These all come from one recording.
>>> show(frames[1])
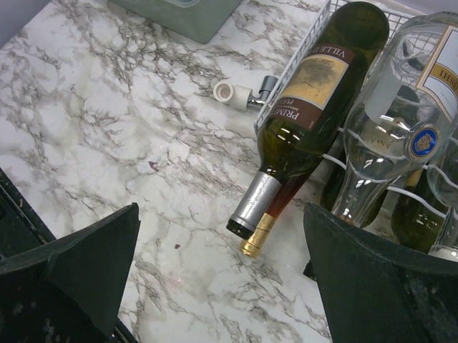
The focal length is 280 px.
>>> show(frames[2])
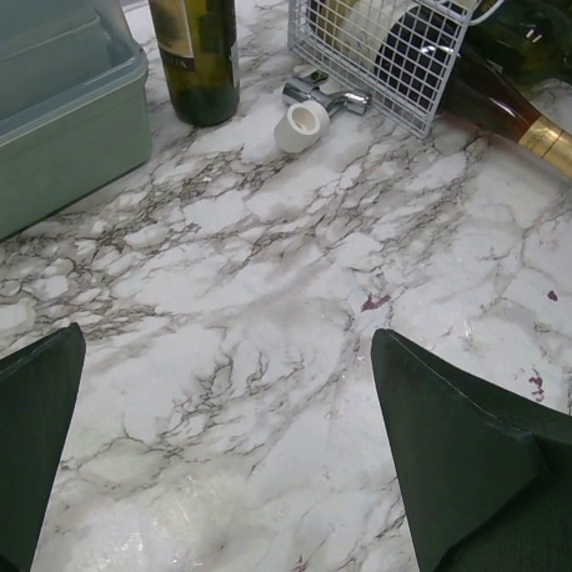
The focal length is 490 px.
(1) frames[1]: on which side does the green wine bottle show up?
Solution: right
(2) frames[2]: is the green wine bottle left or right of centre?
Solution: left
